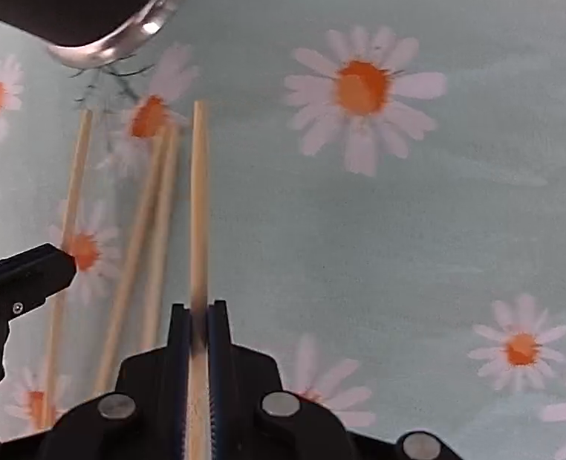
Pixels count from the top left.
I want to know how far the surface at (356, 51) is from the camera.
17.1 cm
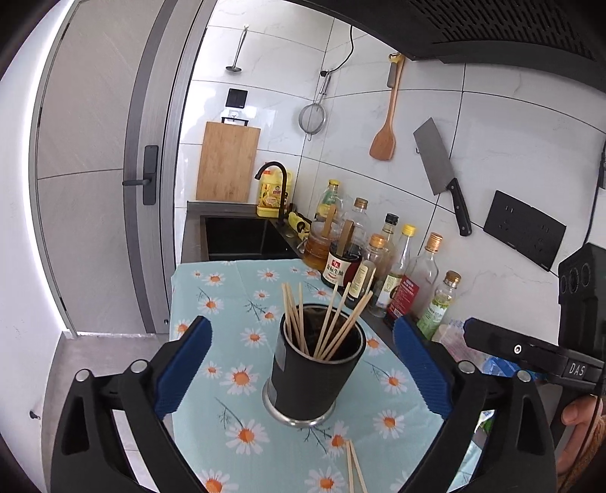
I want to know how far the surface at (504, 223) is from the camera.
32.3 cm
